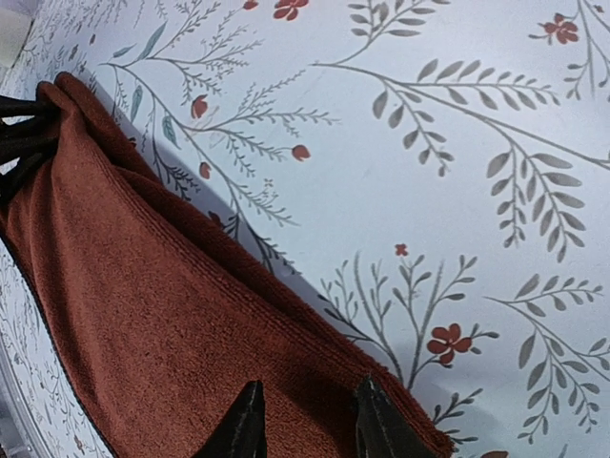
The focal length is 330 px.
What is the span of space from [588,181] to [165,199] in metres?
0.157

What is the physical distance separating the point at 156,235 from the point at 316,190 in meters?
0.069

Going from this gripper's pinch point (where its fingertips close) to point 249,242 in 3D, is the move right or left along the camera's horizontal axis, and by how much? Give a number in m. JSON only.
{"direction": "left", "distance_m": 0.023}

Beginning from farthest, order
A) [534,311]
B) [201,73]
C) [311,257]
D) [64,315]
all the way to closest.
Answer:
[64,315] → [201,73] → [311,257] → [534,311]

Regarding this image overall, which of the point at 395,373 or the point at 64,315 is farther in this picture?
the point at 64,315

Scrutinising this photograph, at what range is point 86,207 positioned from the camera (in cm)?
15.3

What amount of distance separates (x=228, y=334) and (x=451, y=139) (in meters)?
0.102

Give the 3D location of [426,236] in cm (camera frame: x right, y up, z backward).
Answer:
(3.6, -0.3, -9.3)

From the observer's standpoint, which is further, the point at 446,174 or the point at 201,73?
the point at 201,73

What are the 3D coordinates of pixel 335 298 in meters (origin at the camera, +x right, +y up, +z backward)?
(0.010, -0.023, -0.104)

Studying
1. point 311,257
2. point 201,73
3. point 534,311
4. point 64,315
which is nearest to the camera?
point 534,311

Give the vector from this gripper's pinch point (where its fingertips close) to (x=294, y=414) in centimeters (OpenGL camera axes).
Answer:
(-0.6, -1.4, -0.9)

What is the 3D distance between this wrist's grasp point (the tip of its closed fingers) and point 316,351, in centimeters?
1.4

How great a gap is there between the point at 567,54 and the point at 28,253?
0.364m

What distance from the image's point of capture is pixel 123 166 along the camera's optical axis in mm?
148

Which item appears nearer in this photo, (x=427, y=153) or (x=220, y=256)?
(x=427, y=153)

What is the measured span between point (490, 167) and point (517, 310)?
0.043 meters

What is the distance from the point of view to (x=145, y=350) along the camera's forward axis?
13.1cm

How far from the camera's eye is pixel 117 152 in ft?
0.495

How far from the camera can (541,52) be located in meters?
0.077

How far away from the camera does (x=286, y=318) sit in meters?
0.107

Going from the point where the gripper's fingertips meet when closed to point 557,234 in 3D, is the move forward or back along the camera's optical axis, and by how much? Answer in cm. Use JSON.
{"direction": "back", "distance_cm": 1.7}

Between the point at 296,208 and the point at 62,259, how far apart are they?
0.164 m

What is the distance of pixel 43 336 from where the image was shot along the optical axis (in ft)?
0.689

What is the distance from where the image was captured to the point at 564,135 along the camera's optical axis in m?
0.075

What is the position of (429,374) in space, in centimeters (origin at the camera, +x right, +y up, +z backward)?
(3.9, -4.6, -9.0)

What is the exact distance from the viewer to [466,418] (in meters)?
0.084
